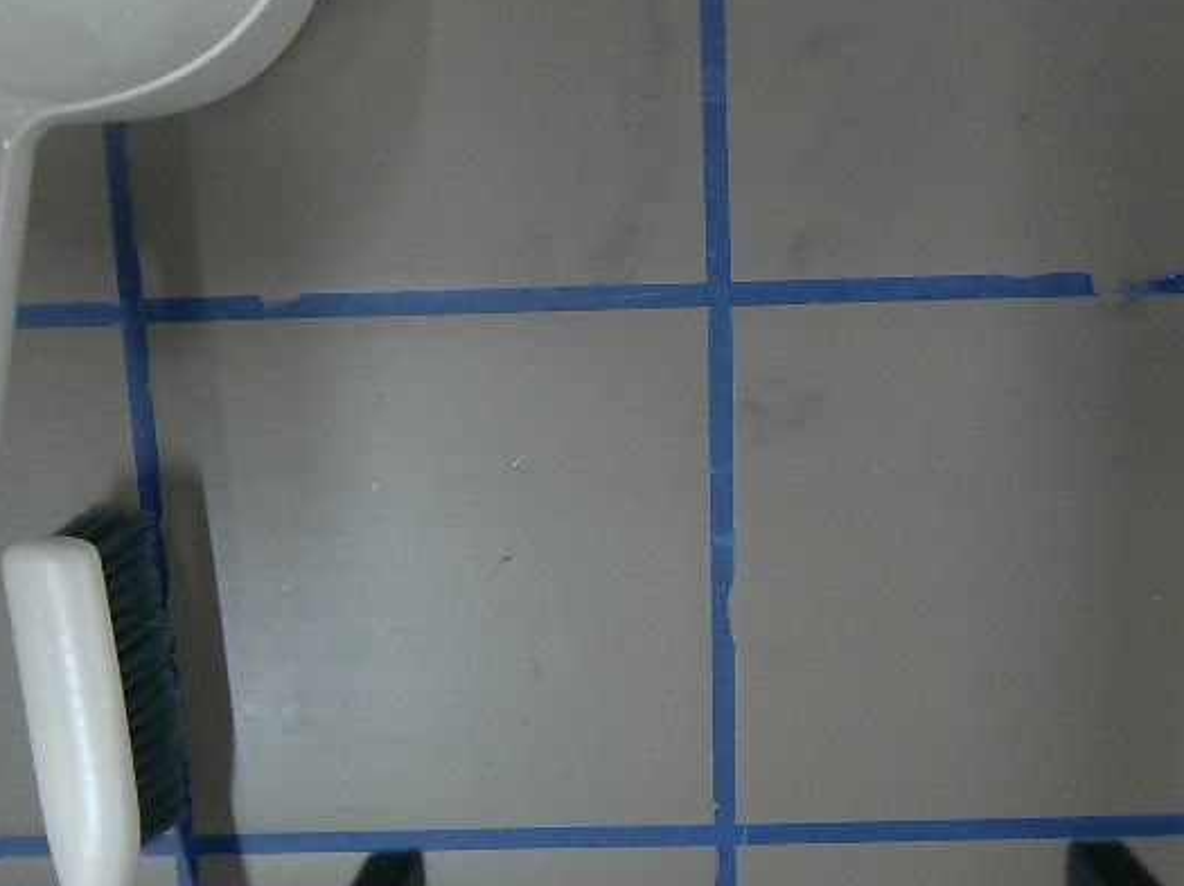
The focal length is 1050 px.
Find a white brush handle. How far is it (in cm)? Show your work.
Location: (71, 684)
Edge pixels: (40, 791), (134, 778)
Apparent size = sqrt((134 - 40)^2 + (791 - 778)^2) = 95 px
Actual size ≈ 3.9 cm
Depth = focal length * actual size / apparent size = 1050 * 3.9 / 95 = 43.1 cm
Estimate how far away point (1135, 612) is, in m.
0.455
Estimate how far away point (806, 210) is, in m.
0.427
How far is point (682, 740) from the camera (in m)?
0.465
